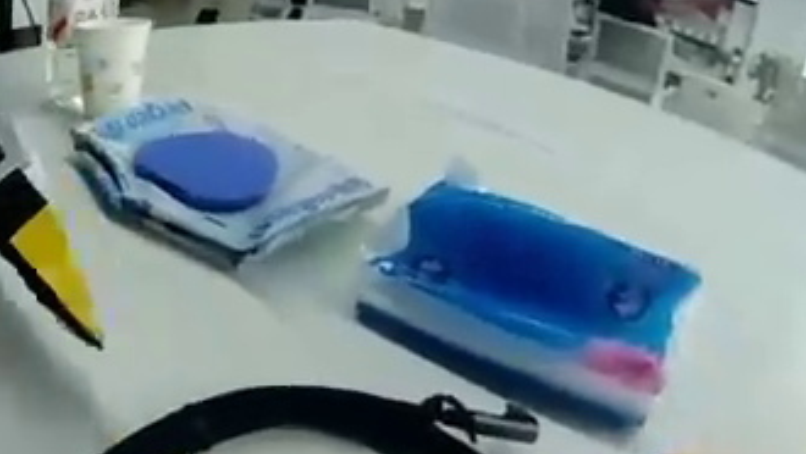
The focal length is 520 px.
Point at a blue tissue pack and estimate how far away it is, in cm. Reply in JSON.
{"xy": [533, 303], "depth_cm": 21.3}
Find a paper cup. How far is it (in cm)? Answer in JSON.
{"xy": [111, 47], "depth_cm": 35.1}
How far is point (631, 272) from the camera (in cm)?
20.3
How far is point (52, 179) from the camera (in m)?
0.285
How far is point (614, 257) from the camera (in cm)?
20.5
